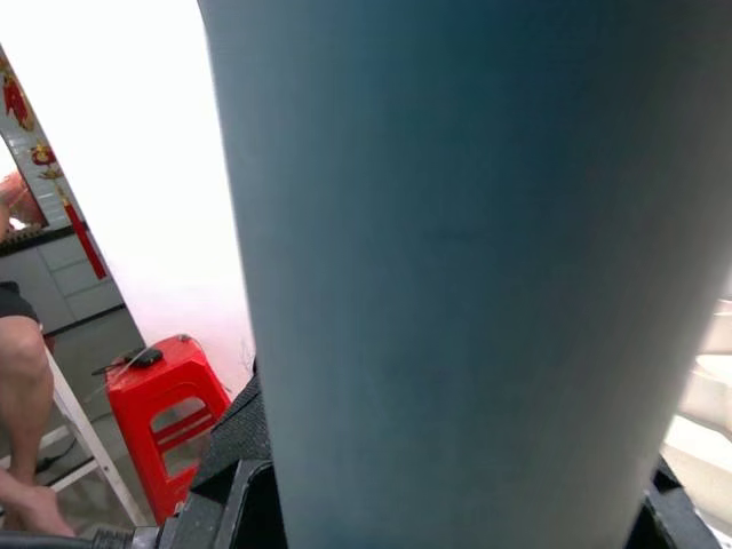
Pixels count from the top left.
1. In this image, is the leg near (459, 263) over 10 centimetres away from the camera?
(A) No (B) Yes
A
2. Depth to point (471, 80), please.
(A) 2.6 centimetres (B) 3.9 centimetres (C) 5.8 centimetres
B
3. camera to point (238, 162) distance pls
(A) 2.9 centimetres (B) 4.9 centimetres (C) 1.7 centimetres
B
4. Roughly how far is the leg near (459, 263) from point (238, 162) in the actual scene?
2.5 centimetres
